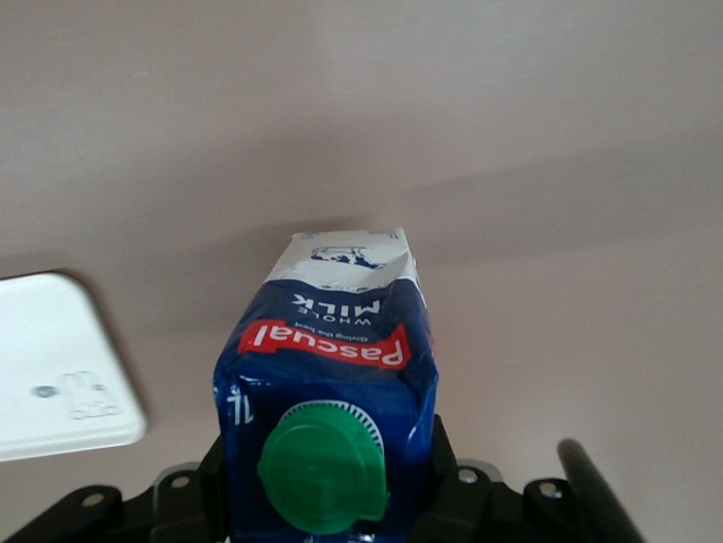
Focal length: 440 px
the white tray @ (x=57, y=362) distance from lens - 46.9 centimeters
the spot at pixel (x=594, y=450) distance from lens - 51.8 centimeters
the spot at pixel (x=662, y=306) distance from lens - 44.0 centimeters
